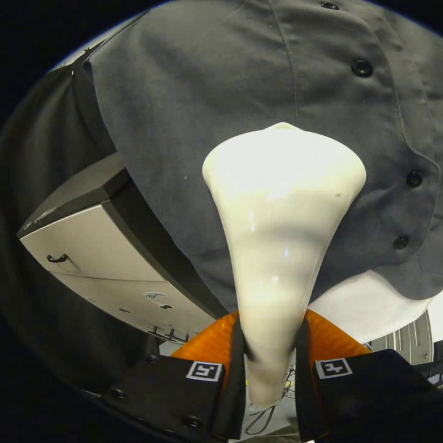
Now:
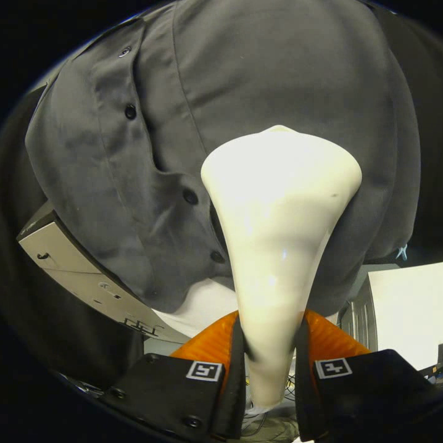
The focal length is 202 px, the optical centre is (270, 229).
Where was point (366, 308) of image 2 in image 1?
hidden
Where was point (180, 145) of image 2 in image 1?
[423, 130]
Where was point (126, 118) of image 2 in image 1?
[357, 71]
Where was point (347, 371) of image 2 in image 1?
on the gripper
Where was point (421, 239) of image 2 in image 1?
hidden
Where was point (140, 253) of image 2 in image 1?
hidden
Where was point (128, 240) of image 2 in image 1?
hidden
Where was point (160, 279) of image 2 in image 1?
hidden
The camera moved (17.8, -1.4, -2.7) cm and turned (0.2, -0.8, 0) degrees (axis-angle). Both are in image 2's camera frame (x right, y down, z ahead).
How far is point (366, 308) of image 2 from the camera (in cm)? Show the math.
In image 1: hidden, so can't triangulate
Estimated depth ≈ 50.5 cm
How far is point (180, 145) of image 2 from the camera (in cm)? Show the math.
In image 1: (423, 130)
Lens distortion: too large to triangulate
Estimated depth ≈ 12.4 cm
